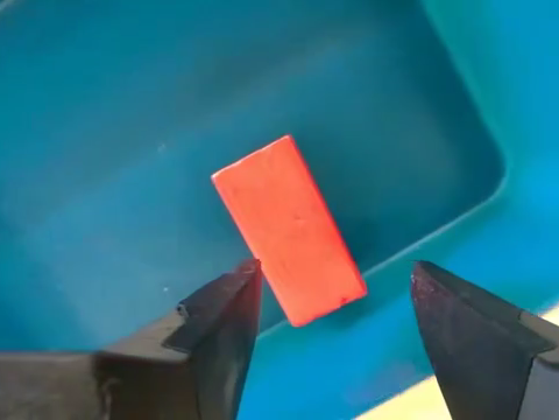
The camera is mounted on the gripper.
Judge whether the point at 495,386 lies more than 11 centimetres away from the camera. -> No.
Depth check: which is nearer the camera, the blue bin at 72,175 or the red bar block at 288,231? -> The red bar block.
Is the point at 390,103 nearer to the point the photo was taken from than the point at 231,376? -> No.
